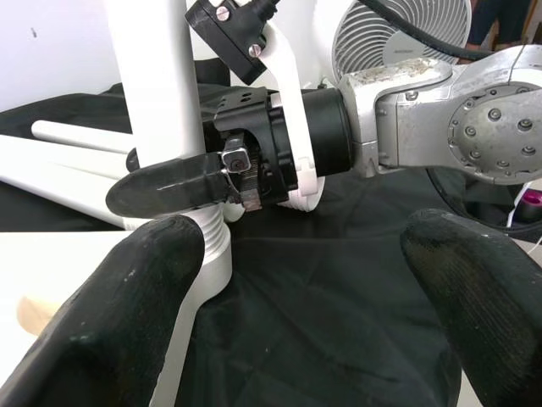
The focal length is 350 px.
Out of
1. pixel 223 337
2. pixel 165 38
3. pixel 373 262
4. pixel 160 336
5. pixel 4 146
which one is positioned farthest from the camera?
pixel 4 146

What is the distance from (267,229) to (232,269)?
2.07 inches

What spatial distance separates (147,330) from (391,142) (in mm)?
149

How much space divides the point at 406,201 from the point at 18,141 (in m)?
0.40

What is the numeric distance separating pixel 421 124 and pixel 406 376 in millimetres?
134

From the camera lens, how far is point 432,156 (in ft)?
0.57

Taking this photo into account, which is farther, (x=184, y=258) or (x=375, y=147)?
(x=375, y=147)

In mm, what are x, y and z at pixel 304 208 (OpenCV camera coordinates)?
(27, 4, 303)

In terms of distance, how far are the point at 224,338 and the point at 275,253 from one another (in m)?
0.08

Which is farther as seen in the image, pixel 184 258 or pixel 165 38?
pixel 165 38

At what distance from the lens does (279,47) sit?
152mm

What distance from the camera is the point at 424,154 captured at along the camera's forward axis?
0.570 ft

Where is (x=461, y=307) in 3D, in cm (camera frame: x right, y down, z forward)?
(4.0, 2.2, 7.3)

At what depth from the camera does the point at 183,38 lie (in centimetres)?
16.5

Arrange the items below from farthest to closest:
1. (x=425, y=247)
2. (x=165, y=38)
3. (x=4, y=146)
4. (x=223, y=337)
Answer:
(x=4, y=146)
(x=223, y=337)
(x=165, y=38)
(x=425, y=247)

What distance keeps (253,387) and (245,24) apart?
0.572 feet

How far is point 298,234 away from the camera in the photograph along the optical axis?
0.29 meters

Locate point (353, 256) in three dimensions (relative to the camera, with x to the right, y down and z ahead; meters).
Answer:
(0.060, 0.040, 0.262)

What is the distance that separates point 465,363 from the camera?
0.07 meters

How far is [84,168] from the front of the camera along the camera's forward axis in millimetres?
311

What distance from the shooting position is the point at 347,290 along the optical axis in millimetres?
234

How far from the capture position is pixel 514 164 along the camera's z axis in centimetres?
15.8
